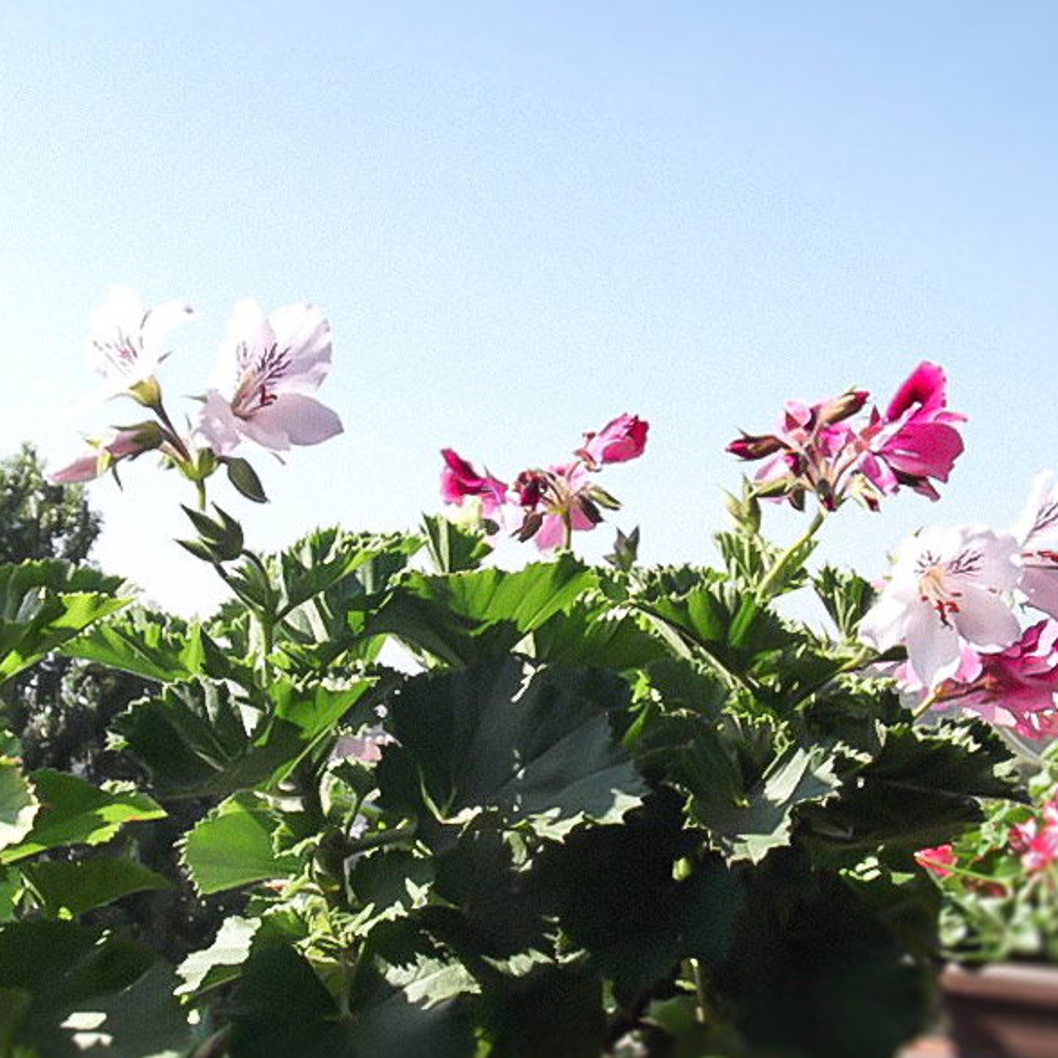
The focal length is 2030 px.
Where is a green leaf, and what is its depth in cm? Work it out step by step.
Position in the image: (510, 748)
Edge pixels: (392, 734), (631, 761)
Apparent span = √((631 - 392)² + (761 - 734)²) = 241 px
True span ≈ 6.8 cm
Depth = focal length × true span / apparent span = 2030 × 6.8 / 241 = 57.3 cm
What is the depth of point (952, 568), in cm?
65.1
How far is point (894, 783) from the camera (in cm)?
61.8
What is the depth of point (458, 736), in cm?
57.9
